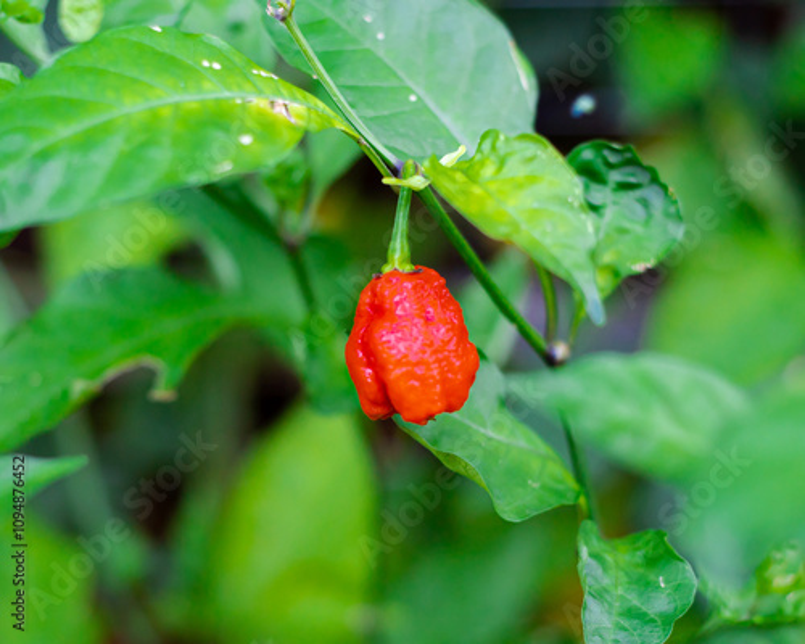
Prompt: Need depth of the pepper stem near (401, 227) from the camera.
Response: 13 inches

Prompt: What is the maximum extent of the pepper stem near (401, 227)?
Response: 1 inch

